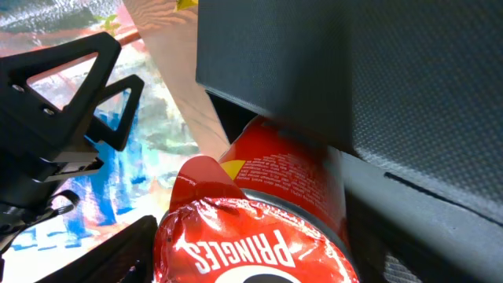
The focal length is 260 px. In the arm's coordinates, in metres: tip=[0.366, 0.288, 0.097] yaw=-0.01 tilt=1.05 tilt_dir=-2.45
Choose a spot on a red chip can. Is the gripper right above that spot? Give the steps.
Red chip can: at (252, 227)
Spot straight below the gripper: (416, 103)
Offset right in the image ≈ 0.003 m
Offset up in the image ≈ 0.023 m, after correcting for the viewing angle (in raw pixels, the point is below the landing spot)
Image right, in the arm's axes = (cos(yaw), sin(yaw)) = (cos(-0.01), sin(-0.01)) = (1.000, -0.010)
Image up, in the arm's axes = (-sin(yaw), cos(yaw)) = (0.010, 1.000)
Move = offset right × image right + offset up × image up = 0.003 × (1.000, -0.010) + 0.023 × (0.010, 1.000) = (0.003, 0.023) m
Goal = tip + move = (0.366, 0.288) + (0.003, 0.023) = (0.369, 0.311) m
Length of the move = √(0.003² + 0.023²) = 0.023 m
Lined up (within 0.02 m)? 0.023 ≥ 0.02, so no
